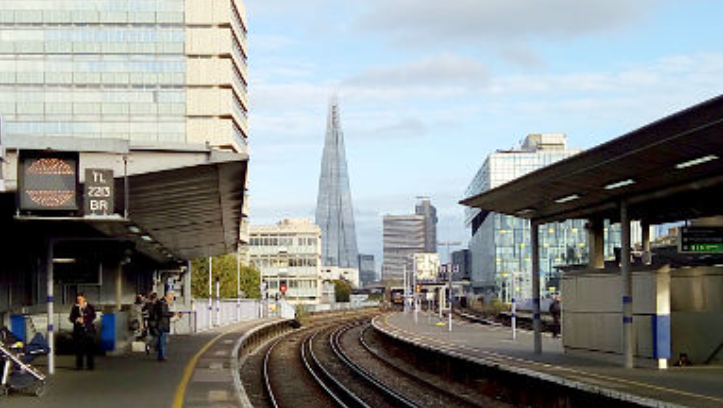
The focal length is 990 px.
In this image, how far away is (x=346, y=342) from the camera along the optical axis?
43774mm

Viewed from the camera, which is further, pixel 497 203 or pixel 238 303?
pixel 238 303

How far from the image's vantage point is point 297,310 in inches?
3077

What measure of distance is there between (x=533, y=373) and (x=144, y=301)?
16.6m

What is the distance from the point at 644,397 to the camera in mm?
13729

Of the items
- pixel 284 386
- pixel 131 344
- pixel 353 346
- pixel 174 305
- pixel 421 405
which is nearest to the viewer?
pixel 421 405

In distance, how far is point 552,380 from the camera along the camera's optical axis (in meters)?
17.3

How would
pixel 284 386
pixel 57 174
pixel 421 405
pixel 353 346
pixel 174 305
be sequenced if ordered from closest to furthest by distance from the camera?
pixel 57 174 < pixel 421 405 < pixel 284 386 < pixel 353 346 < pixel 174 305

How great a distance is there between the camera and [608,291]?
21620 mm

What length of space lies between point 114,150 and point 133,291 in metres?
24.8

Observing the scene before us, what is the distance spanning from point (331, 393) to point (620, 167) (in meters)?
8.75

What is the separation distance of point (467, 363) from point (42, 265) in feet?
37.4

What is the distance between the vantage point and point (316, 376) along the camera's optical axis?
26203 mm

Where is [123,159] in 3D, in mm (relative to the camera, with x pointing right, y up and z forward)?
(-3498, 643, 14761)

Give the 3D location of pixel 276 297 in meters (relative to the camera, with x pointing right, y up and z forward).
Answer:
(-6.78, -7.51, 78.98)

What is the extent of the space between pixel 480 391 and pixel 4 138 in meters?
14.0

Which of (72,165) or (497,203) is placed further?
(497,203)

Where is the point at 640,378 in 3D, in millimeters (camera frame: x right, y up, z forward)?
(4969, -3103, 17202)

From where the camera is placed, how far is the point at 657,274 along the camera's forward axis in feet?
63.1

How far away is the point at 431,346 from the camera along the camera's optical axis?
29.9m

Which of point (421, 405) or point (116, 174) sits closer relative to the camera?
point (116, 174)

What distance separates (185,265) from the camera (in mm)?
48363

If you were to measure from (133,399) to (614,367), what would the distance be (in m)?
10.1
